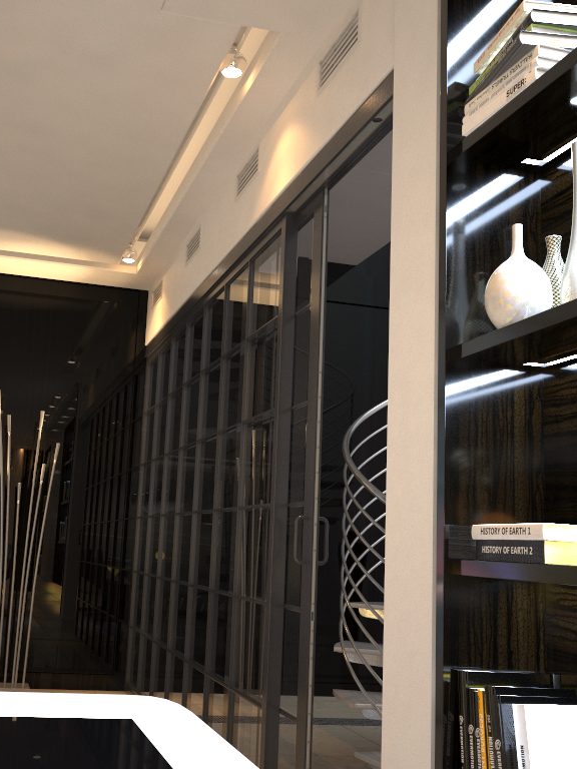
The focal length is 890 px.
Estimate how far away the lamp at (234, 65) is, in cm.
332.1
